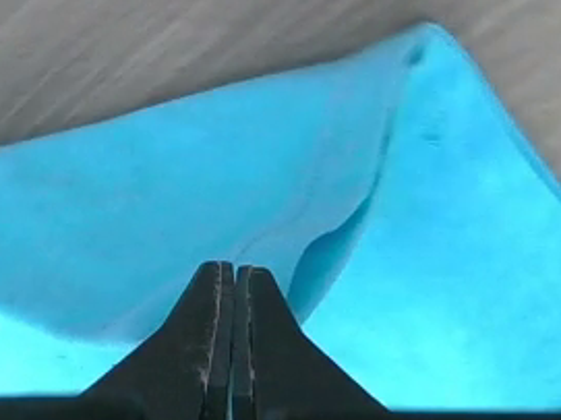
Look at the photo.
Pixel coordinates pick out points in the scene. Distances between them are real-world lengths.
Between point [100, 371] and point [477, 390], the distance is 4.8 inches.
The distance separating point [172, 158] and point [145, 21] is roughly 1.6 inches.
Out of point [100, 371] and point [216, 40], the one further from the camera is point [100, 371].
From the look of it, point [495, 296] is 9.0 inches from the camera.
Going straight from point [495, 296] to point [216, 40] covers 4.2 inches.
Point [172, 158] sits 9.6 inches from the camera.
